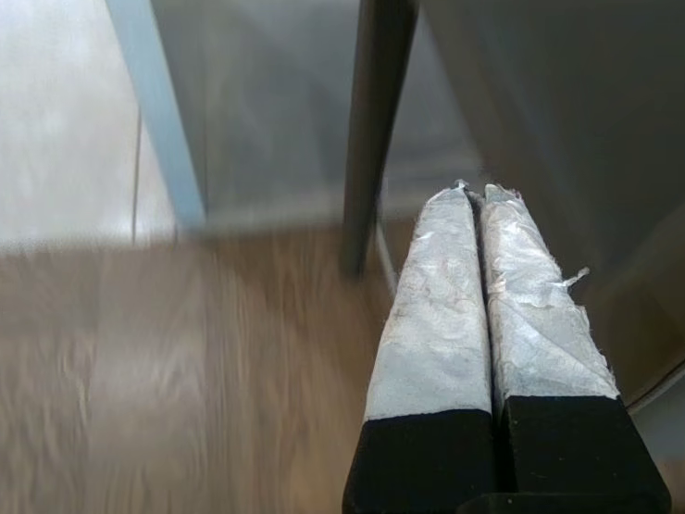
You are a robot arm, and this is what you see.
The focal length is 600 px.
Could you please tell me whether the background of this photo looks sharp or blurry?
The background looks rather blurry.
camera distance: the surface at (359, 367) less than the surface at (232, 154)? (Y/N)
Y
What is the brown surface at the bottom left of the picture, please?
A wood-look floor.
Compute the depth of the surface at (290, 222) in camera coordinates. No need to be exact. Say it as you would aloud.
thirty-seven inches
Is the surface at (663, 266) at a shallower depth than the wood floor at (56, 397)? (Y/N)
Y
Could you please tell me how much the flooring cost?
Sorry, the photo can't show that.
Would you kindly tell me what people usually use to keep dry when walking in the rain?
An umbrella or a raincoat.
